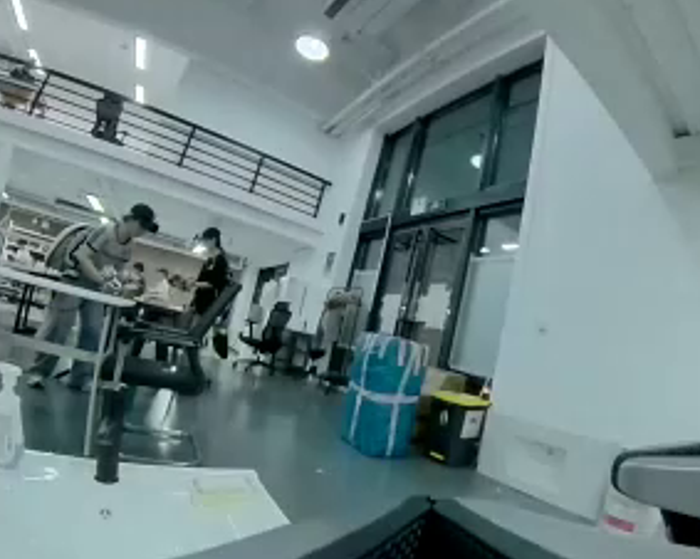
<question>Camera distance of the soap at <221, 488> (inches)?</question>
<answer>26.4 inches</answer>
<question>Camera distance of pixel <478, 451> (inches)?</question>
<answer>107.1 inches</answer>
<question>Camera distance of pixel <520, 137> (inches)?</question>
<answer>161.1 inches</answer>
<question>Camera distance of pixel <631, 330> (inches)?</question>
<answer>80.5 inches</answer>
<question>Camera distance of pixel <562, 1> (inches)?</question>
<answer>52.2 inches</answer>
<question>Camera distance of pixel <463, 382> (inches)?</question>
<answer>134.5 inches</answer>
